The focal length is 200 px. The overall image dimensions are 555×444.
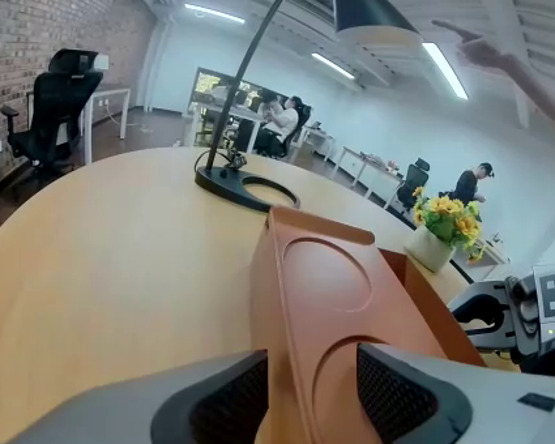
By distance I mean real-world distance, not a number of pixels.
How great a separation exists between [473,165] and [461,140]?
486 mm

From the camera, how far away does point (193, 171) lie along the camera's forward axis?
0.405 m

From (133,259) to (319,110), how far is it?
5.559 meters

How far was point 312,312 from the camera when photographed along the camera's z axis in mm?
114

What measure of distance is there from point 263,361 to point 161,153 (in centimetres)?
49.8

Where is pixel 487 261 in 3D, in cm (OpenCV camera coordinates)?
(311.6, 52.3, 189.6)

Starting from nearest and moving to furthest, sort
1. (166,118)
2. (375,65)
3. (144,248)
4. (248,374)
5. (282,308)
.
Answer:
(248,374) < (282,308) < (144,248) < (375,65) < (166,118)

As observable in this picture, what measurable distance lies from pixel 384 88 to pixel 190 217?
16.761 feet

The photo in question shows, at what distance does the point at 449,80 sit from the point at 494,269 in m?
2.687

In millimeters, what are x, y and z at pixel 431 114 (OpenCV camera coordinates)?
(2703, -2102, 2751)

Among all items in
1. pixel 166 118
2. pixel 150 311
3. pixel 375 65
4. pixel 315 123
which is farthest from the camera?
pixel 315 123

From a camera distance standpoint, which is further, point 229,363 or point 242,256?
point 242,256

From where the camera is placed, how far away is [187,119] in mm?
3675

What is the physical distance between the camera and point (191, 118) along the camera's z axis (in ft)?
11.654

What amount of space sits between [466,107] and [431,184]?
5.044 ft

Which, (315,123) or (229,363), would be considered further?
(315,123)

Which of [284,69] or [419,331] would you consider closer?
[419,331]

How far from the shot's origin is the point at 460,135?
91.92 inches

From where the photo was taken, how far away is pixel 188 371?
75 millimetres

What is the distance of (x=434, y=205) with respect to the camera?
0.374m

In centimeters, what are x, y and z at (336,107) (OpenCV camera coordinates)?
(146.9, -313.5, 485.6)

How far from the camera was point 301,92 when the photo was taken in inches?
174.54

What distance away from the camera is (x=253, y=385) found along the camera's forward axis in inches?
3.24
